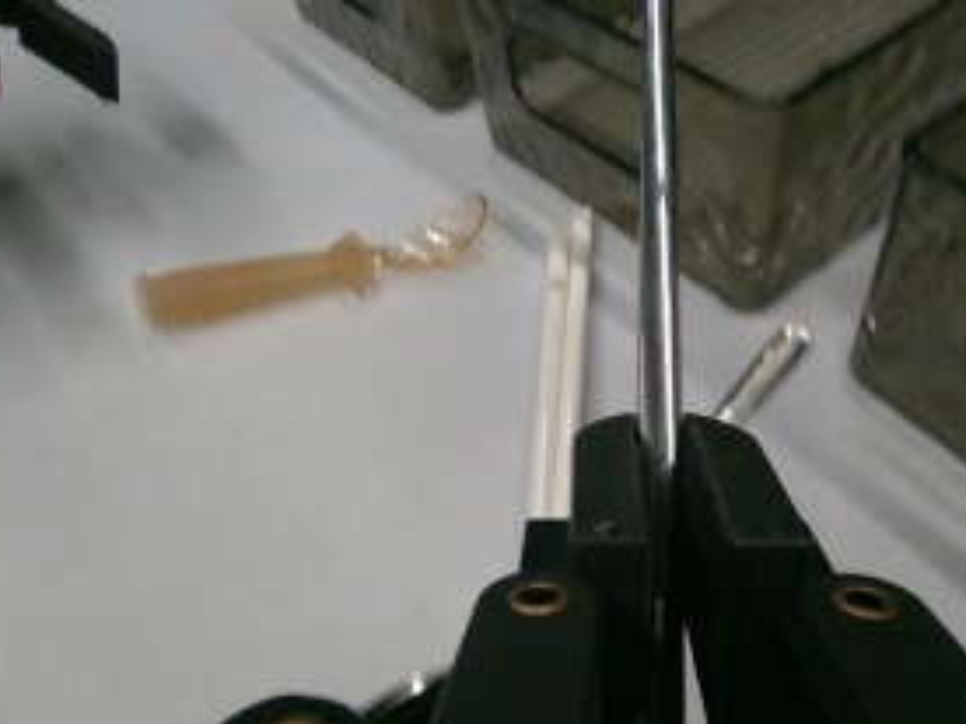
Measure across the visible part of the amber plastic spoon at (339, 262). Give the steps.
Physical size ≈ 12.6 cm
Edge pixels: (140, 312), (483, 227)
Apparent size = sqrt((483 - 140)^2 + (312 - 227)^2) = 353 px
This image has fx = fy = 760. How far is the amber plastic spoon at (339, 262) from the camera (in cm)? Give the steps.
Distance from the camera = focal length * physical size / apparent size = 760 * 12.6 / 353 = 27.1 cm
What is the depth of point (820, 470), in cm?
21.1
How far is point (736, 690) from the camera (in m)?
0.07
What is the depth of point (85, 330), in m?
0.28
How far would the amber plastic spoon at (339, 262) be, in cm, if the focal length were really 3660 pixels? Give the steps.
Distance from the camera = focal length * physical size / apparent size = 3660 * 12.6 / 353 = 130.6 cm
